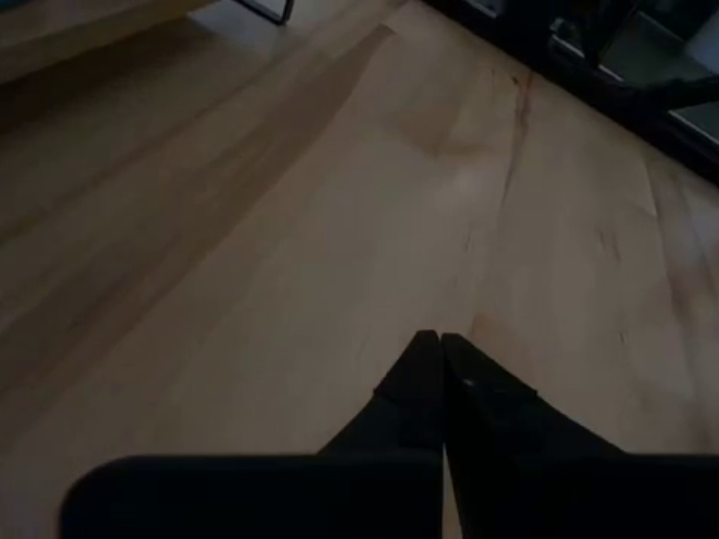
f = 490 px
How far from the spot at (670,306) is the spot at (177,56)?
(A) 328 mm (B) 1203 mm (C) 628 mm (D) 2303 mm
(A) 328 mm
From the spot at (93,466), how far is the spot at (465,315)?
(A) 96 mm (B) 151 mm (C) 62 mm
(B) 151 mm
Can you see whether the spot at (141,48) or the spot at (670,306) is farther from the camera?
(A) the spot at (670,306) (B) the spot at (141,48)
(A) the spot at (670,306)
